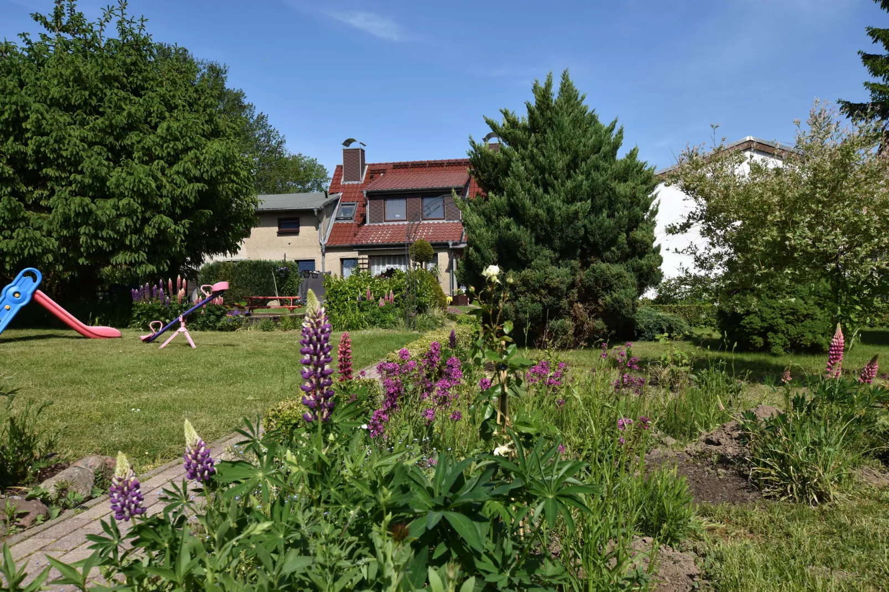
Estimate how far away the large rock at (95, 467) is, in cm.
406.2
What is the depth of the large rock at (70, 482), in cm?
369.7
